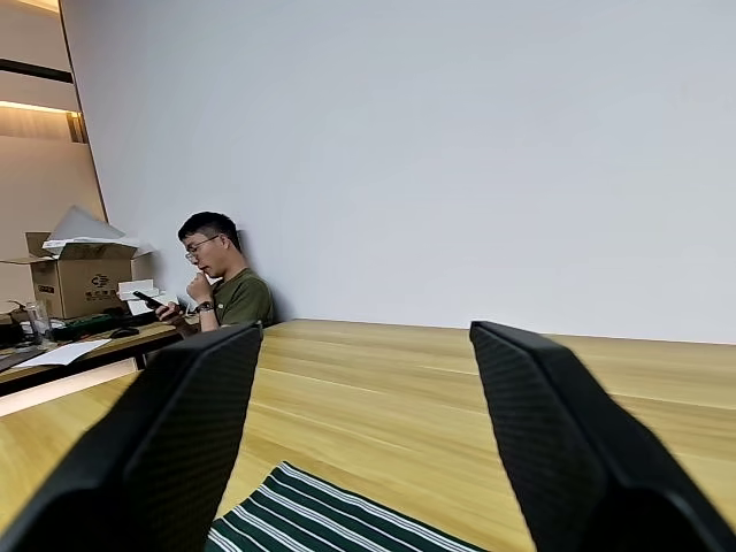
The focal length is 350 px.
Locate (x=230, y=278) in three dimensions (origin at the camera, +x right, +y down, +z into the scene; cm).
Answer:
(-48.9, -7.1, 124.0)

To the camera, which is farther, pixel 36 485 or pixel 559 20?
pixel 559 20

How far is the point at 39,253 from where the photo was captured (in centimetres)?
143.6

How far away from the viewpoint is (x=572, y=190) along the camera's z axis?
2.151 feet

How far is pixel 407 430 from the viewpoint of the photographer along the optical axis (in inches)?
18.93

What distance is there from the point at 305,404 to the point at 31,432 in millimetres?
503

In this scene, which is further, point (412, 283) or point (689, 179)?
point (412, 283)

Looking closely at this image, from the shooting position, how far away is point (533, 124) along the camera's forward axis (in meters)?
0.664

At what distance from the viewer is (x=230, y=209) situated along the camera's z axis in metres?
1.302

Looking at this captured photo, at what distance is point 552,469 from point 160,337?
1.501 meters

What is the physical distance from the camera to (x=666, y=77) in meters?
0.534

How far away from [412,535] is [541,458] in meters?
0.309

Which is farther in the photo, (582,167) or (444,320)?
(444,320)

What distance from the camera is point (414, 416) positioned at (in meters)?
0.511

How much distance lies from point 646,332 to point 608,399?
756 mm

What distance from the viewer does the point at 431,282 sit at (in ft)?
2.903

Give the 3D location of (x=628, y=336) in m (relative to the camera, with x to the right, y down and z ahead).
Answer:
(0.496, 0.071, 0.666)
